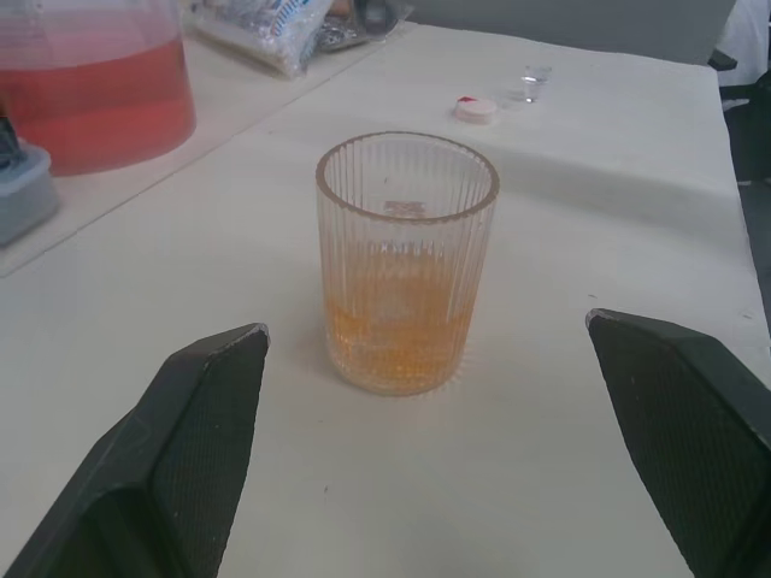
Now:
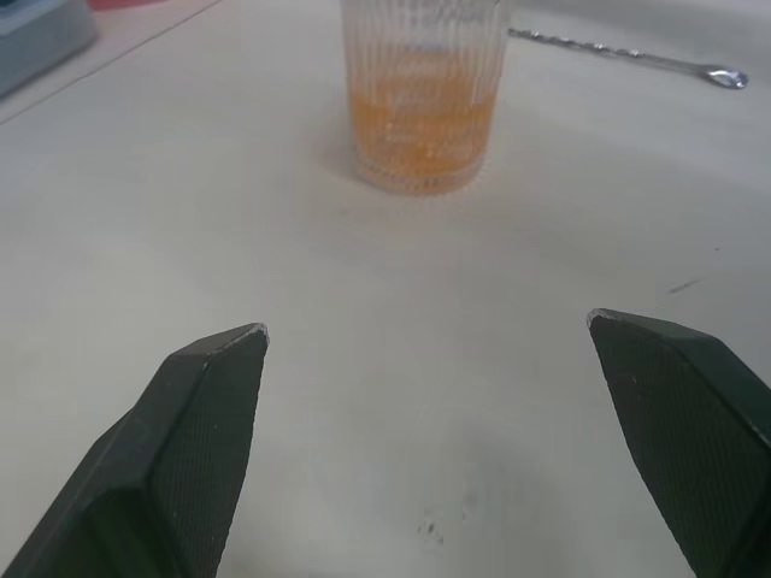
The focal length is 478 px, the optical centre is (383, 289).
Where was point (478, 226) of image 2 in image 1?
[463, 438]
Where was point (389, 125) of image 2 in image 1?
[367, 336]
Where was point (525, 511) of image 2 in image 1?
out of view
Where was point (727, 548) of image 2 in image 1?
on the gripper
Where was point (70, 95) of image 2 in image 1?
[24, 275]
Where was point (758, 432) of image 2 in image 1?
on the gripper
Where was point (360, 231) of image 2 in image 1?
[339, 449]
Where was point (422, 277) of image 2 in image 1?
[409, 510]
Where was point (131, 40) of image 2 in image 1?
[95, 208]
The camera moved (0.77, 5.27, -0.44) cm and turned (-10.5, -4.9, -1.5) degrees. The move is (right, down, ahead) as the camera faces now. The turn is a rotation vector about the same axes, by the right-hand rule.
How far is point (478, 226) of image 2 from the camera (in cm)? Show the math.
Same point in image 1: (463, 438)
Lens distortion: small
With the camera's turn undone = (463, 438) rotated by (10.5, 4.9, 1.5) degrees = (499, 350)
Shift in y = 350 - 226 = 124 px
Pixels from centre = 350 - 289 = 61 px
Depth = (focal length · move down - pixels from centre · move ahead) / shift = (478 · 5.27 - 61 · (-0.44)) / 124 = (2519.06 - (-26.84)) / 124 = 2545.9 / 124 = 20.5 cm
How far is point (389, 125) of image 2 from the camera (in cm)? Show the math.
Same point in image 1: (367, 336)
Lens distortion: small
With the camera's turn undone = (367, 336) rotated by (10.5, 4.9, 1.5) degrees = (408, 248)
Shift in y = 248 - 125 = 123 px
Pixels from centre = 248 - 289 = -41 px
Depth = (focal length · move down - pixels from centre · move ahead) / shift = (478 · 5.27 - (-41) · (-0.44)) / 123 = (2519.06 - 18.04) / 123 = 2501.02 / 123 = 20.3 cm
